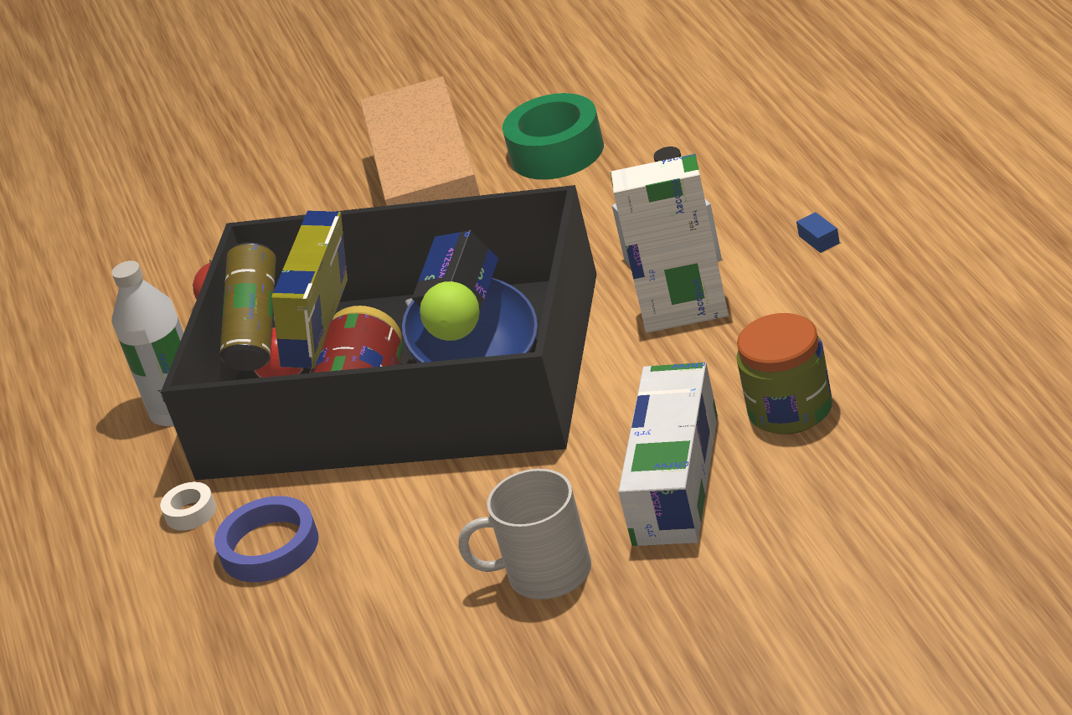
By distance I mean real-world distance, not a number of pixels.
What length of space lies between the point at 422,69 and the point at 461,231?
53.5 cm

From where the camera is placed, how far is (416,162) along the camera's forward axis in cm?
272.7

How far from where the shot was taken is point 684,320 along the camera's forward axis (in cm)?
252.8

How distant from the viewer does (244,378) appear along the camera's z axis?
262.2 cm

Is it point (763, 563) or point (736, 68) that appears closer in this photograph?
point (763, 563)

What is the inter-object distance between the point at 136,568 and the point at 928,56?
3.736 ft

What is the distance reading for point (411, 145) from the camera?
276.1cm

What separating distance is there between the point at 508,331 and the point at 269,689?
528 mm

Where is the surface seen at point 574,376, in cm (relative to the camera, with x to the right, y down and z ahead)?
(4.0, 2.0, 247.7)

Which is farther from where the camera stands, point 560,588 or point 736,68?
point 736,68

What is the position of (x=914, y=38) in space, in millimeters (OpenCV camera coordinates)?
(459, -387, 2895)

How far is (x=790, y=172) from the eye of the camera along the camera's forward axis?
272.2 centimetres

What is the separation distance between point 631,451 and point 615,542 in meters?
0.090

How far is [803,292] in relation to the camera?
8.314ft

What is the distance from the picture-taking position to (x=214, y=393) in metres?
2.421

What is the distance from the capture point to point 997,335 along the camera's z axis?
2408 mm

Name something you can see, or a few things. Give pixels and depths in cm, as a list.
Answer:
- mug (533, 534): 219.0 cm
- bottle (146, 336): 251.3 cm
